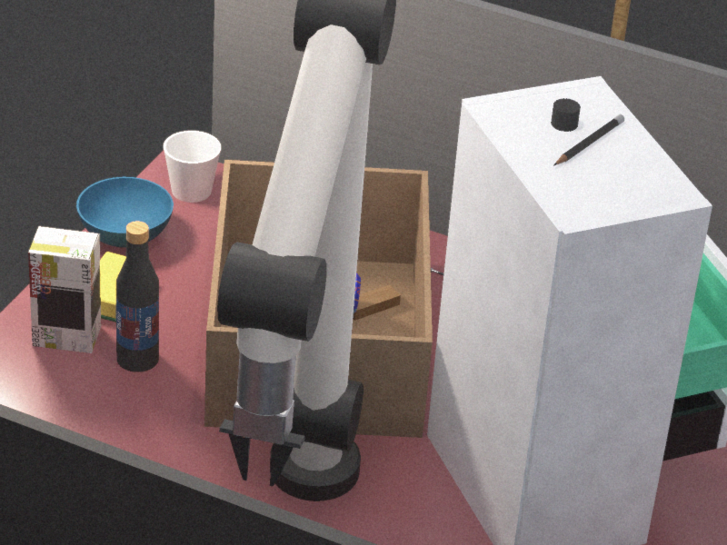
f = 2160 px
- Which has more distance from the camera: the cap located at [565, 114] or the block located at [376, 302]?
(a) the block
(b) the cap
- (a)
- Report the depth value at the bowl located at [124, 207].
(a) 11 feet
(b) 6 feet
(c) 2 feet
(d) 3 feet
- (a)
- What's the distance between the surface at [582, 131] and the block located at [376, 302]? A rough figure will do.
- 2 feet
